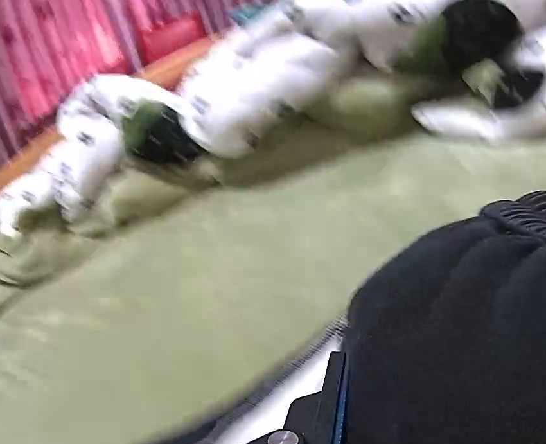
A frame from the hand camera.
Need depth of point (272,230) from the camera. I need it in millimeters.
Looks like 515 mm.
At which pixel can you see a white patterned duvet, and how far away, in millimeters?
(342,63), 571 mm
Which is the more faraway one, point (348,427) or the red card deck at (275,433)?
I can't answer that: there isn't a red card deck in the photo.
